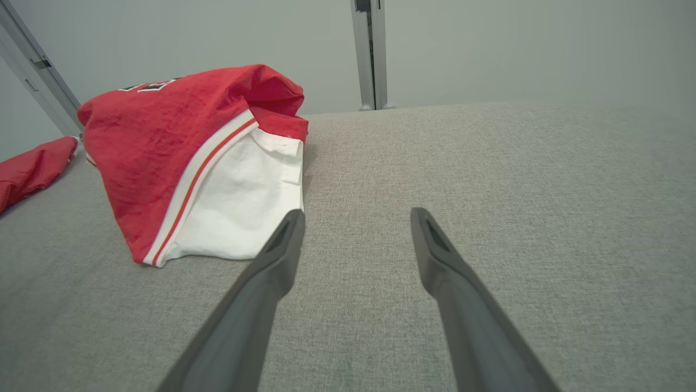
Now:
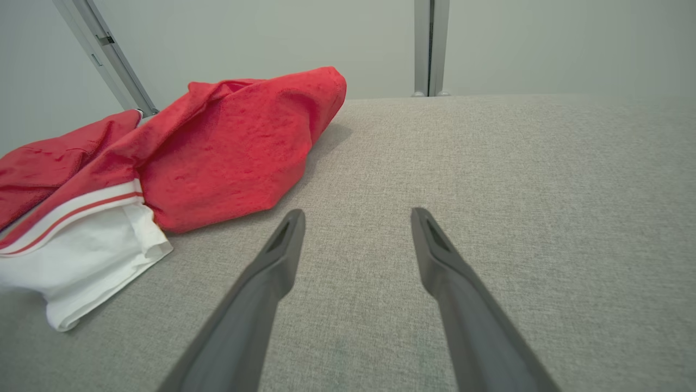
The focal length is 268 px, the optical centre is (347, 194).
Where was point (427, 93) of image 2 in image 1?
[374, 106]
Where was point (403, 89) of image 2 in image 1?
[351, 103]
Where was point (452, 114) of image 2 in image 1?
[382, 126]
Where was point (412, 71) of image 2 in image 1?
[358, 86]
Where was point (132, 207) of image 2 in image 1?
moved
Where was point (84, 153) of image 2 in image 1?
[12, 185]
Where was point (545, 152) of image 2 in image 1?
[457, 157]
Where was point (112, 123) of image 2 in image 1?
[43, 152]
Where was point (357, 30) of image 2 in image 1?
[302, 49]
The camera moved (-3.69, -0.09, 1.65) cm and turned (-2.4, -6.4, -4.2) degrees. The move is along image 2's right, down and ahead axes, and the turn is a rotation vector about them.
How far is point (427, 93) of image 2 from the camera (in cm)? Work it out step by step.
In image 1: (374, 106)
Lens distortion: small
Corrected for the turn = (374, 106) rotated by (2.4, 6.4, 4.2) degrees = (412, 95)
Disparity in x = 412 - 427 = -15 px
Pixels from centre = 412 - 347 = 65 px
Depth = (focal length * move right - pixels from centre * move ahead) / disparity = (268 * (-3.69) - 65 * 1.65) / (-15) = (-988.92 - 107.25) / (-15) = -1096.17 / (-15) = 73.1 cm
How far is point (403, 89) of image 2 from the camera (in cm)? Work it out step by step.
In image 1: (351, 103)
Lens distortion: small
Corrected for the turn = (351, 103) rotated by (2.4, 6.4, 4.2) degrees = (389, 91)
Disparity in x = 389 - 403 = -14 px
Pixels from centre = 389 - 347 = 42 px
Depth = (focal length * move right - pixels from centre * move ahead) / disparity = (268 * (-3.69) - 42 * 1.65) / (-14) = (-988.92 - 69.3) / (-14) = -1058.22 / (-14) = 75.6 cm
